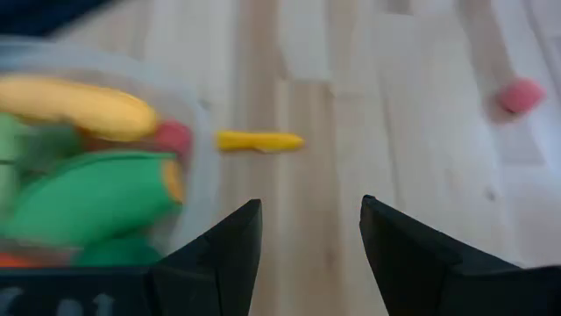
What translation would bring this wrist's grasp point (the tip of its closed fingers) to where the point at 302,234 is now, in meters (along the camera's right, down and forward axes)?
(0.003, 0.031, 0.086)

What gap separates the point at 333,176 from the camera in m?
0.211

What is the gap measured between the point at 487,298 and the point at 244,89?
0.208 meters

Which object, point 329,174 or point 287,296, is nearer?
point 287,296

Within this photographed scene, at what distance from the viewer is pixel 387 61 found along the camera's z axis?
251mm

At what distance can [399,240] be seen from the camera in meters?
0.075

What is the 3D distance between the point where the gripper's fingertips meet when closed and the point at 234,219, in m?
0.034

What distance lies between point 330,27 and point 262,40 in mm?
64

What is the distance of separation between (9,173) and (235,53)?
168 millimetres

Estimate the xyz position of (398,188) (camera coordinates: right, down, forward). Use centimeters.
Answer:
(8.6, 2.0, 21.3)

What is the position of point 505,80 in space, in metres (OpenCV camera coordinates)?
(0.203, -0.074, 0.257)

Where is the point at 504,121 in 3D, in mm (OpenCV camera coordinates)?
(191, -34, 242)

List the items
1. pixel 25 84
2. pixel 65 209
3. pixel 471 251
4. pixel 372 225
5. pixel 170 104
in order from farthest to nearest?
pixel 170 104 > pixel 25 84 > pixel 65 209 > pixel 372 225 > pixel 471 251

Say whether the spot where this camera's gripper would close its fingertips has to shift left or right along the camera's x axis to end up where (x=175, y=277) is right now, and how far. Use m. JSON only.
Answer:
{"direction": "left", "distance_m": 0.026}

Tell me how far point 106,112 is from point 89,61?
89 mm

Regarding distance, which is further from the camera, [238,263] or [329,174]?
[329,174]

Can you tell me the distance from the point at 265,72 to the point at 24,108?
159 mm

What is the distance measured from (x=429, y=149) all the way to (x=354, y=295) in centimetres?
12.7

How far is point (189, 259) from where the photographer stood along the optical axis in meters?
0.062

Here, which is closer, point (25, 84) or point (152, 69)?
point (25, 84)

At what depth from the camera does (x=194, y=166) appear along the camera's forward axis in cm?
20.3

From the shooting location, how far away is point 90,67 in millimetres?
221

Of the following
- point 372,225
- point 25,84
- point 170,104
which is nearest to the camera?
point 372,225

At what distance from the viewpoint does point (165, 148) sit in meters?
0.168

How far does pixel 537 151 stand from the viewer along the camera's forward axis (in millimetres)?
235

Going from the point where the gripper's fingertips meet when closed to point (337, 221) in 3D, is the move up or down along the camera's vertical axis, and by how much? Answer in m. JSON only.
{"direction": "down", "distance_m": 0.024}

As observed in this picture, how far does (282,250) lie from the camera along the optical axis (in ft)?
0.625
